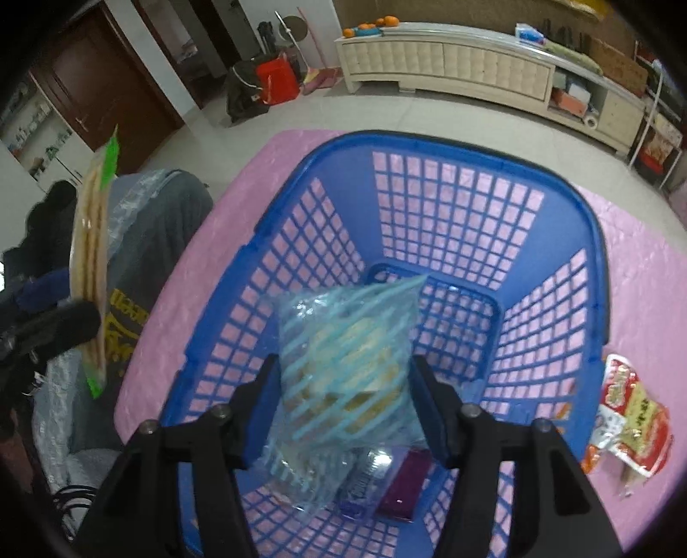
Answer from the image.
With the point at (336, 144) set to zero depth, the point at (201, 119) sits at 167 cm.
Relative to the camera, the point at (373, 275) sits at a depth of 25 cm.
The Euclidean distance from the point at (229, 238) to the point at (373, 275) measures 20 cm.
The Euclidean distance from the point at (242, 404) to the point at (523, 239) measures 19 cm.
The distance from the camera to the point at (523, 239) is 15 cm.
